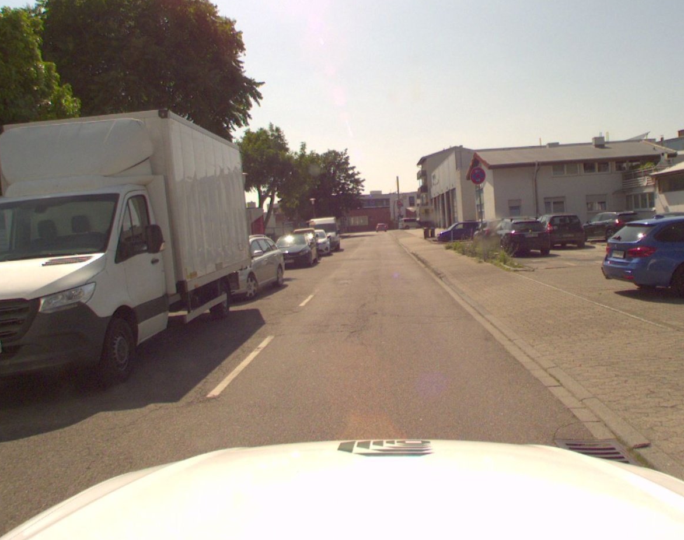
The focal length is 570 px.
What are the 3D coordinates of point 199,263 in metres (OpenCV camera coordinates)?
(-2.09, -0.12, 8.63)

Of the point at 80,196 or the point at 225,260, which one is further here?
the point at 225,260

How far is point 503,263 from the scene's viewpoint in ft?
56.2

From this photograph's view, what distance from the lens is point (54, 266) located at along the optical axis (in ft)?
19.8

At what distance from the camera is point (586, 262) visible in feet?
55.4

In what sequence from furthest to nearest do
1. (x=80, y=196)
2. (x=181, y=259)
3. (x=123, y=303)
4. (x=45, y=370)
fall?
1. (x=181, y=259)
2. (x=80, y=196)
3. (x=123, y=303)
4. (x=45, y=370)

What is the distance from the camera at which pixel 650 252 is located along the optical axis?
9544 mm

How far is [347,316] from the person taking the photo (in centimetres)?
983

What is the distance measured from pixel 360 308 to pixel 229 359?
150 inches

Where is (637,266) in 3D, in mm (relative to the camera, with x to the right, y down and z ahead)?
(5222, -60, 9688)

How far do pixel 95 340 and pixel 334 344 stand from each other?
2920mm

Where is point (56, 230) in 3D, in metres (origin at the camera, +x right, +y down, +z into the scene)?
(-3.80, -0.56, 7.83)

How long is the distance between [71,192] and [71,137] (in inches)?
36.2

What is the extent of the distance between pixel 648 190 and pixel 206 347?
123ft

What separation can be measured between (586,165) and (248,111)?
2985 cm

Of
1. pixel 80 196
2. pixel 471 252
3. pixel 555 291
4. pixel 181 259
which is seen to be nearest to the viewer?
pixel 80 196

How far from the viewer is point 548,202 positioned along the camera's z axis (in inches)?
1799

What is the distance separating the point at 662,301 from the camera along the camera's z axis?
927 cm

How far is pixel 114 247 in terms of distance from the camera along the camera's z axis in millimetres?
6447

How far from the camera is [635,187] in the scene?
3899 centimetres

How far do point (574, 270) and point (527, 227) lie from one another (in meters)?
6.59

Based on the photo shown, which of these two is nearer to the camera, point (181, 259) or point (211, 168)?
point (181, 259)

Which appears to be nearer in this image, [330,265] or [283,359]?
[283,359]
